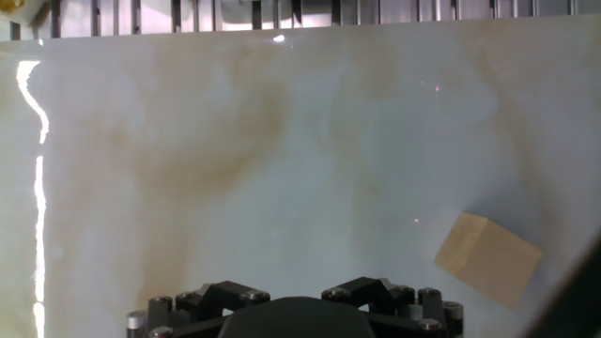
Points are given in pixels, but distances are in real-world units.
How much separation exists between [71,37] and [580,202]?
0.518 metres

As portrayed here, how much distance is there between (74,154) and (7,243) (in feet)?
0.362

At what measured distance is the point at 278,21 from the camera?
0.400 meters

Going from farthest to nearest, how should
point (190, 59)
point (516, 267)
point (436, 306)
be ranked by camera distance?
1. point (190, 59)
2. point (516, 267)
3. point (436, 306)

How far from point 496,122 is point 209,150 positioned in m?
0.285

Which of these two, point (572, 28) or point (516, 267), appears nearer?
point (516, 267)

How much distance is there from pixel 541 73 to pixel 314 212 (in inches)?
10.43

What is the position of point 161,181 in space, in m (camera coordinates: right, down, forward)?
(-0.137, 0.016, 0.413)

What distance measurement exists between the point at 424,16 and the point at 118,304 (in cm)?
41.4

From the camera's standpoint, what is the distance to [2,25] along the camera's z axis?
0.383 m

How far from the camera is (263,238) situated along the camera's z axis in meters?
0.426

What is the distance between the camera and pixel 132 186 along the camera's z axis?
41.1 cm

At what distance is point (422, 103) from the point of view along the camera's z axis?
1.376 feet

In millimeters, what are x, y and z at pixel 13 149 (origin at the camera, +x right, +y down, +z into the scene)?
(-271, -14, 398)

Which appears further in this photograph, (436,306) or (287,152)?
(287,152)

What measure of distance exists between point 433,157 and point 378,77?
0.096m

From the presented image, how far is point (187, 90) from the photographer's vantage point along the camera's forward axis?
1.319 ft

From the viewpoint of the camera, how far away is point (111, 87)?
0.396m

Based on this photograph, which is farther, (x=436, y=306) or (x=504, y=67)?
(x=504, y=67)

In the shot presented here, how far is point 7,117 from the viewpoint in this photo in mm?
393

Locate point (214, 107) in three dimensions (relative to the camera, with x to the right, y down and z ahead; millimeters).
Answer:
(-85, -55, 406)

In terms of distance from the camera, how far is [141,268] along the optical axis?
42.4cm

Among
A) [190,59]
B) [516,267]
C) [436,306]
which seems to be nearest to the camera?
[436,306]
